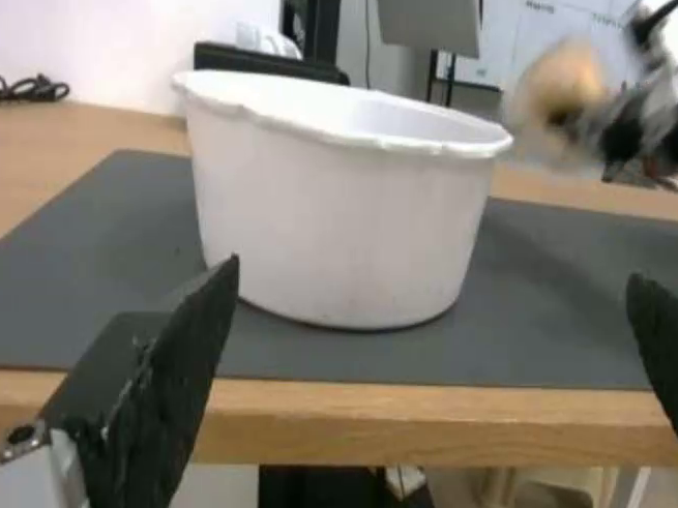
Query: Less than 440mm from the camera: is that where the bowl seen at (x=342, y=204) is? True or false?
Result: true
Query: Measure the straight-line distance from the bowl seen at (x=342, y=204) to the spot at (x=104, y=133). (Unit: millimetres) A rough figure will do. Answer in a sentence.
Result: My estimate is 503mm.
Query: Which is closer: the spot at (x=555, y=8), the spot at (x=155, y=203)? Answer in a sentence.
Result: The spot at (x=155, y=203) is nearer the lens.
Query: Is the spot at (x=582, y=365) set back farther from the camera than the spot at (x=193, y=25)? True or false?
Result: false
